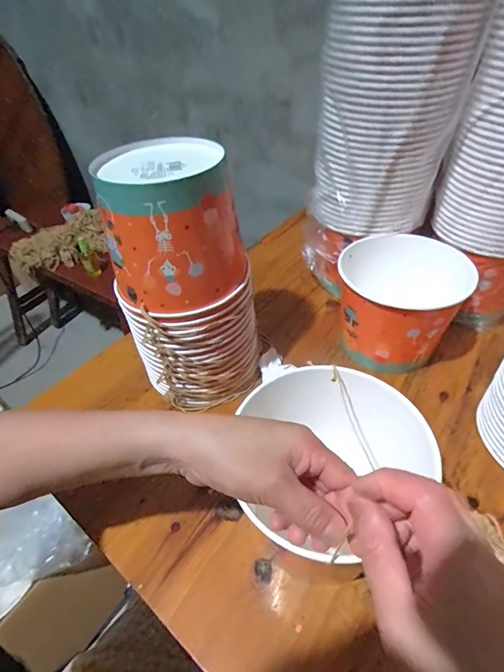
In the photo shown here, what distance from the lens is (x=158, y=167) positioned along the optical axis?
0.370 m

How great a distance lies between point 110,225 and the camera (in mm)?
346

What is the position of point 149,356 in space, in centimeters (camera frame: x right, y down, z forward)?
(-12.4, 2.4, 44.3)

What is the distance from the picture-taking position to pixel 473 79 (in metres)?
0.401

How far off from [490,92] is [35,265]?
4.001 feet

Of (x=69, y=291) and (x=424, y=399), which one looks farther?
(x=69, y=291)

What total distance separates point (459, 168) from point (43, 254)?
3.758 feet

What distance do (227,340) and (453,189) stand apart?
35.5 centimetres

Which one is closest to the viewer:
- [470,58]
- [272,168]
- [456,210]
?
[470,58]

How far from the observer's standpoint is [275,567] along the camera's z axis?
0.352 m

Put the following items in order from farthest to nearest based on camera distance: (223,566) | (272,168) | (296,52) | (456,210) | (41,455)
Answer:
(272,168) → (296,52) → (456,210) → (223,566) → (41,455)

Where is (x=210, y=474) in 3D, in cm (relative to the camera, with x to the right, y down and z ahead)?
(-2.6, 8.6, 22.8)

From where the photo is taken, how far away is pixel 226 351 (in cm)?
45.0

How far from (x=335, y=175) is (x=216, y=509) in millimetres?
438

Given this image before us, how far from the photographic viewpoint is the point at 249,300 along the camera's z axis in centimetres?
45.2

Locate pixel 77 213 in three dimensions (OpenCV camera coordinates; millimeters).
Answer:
(-604, -426, 1259)

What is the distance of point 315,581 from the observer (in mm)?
344

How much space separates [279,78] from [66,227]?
0.834 m

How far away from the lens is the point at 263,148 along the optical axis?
3.284ft

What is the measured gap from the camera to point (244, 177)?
102.1 cm

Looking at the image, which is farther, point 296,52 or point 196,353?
point 296,52

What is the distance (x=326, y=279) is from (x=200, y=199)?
34.3 centimetres

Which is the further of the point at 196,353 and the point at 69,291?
the point at 69,291
